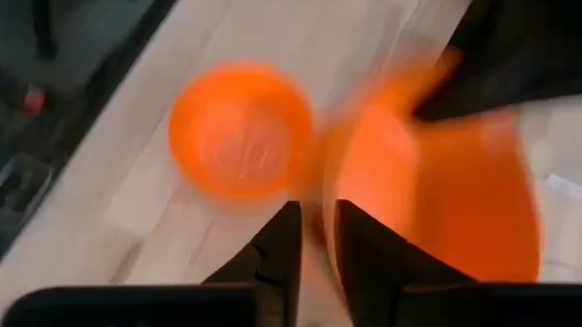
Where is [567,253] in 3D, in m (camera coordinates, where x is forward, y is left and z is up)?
(0.318, -0.262, -0.085)

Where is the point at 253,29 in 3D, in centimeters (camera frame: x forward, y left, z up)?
(35.4, 4.0, 14.4)

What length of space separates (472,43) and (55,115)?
30.5 cm

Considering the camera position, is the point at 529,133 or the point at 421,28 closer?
the point at 529,133

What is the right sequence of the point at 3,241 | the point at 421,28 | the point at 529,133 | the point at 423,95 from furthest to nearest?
1. the point at 421,28
2. the point at 529,133
3. the point at 3,241
4. the point at 423,95

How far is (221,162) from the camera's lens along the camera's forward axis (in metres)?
0.305

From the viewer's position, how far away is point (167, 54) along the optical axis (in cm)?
33.5

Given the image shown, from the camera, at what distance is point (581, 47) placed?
0.111m

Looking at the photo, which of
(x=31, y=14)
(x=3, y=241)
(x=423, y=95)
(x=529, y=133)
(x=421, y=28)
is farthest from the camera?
(x=31, y=14)

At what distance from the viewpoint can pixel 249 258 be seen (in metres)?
0.068

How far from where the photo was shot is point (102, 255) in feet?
0.905

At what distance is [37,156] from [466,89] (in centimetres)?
29.2

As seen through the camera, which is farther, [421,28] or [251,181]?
[421,28]

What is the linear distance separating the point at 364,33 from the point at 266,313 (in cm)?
37.4

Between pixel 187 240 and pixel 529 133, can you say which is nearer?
pixel 187 240

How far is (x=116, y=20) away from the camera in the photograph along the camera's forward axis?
1.217 metres

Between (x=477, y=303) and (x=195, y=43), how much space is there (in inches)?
13.98

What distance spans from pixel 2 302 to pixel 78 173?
0.112 meters

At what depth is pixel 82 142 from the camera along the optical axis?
0.299m

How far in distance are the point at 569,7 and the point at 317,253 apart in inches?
9.28

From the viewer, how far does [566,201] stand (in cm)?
33.3

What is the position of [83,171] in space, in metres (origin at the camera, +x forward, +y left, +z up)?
(0.293, 0.184, -0.007)

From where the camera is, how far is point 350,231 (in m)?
0.084
